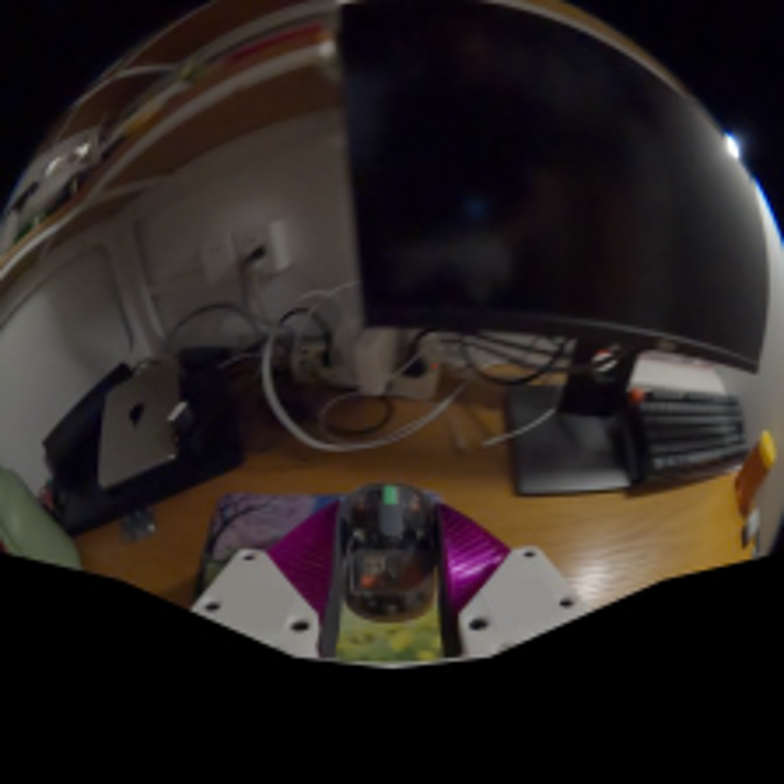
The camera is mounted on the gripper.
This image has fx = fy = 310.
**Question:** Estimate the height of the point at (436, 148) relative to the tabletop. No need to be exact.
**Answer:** Its height is 32 cm.

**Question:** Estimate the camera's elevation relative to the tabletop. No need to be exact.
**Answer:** The camera is at 29 cm.

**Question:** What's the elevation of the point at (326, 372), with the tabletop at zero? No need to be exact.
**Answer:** It's 2 cm up.

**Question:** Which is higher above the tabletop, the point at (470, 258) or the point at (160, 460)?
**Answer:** It's the point at (470, 258).

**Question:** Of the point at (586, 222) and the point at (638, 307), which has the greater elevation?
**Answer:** It's the point at (586, 222).

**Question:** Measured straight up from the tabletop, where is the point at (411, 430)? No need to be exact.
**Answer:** It's 0 cm up.

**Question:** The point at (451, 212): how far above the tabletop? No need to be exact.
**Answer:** It's 27 cm up.

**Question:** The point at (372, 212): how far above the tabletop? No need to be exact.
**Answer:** Its height is 27 cm.

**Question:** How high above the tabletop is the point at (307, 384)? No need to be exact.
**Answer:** It's 0 cm up.

